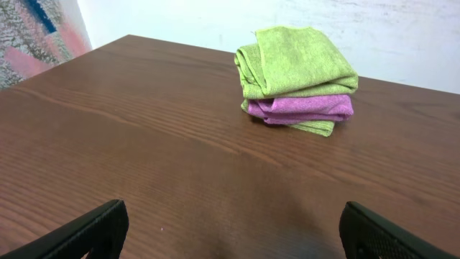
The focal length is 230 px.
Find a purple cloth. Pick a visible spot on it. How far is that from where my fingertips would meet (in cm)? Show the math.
Where the fingertips would meet: pixel (229, 212), depth ~ 9.5 cm
Purple cloth: pixel (284, 110), depth ~ 32.0 cm
Ahead = object depth - fingertip depth = 32.0 - 9.5 = 22.5 cm
Right of the fingertips ~ 7.4 cm
Down from the fingertips ~ -6.0 cm
Distance = sqrt(ahead**2 + right**2 + down**2) = sqrt(22.5**2 + 7.4**2 + (-6.0)**2) = 24.4 cm
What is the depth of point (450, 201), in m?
0.285
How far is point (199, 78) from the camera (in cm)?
50.0
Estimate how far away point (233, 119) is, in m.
0.392
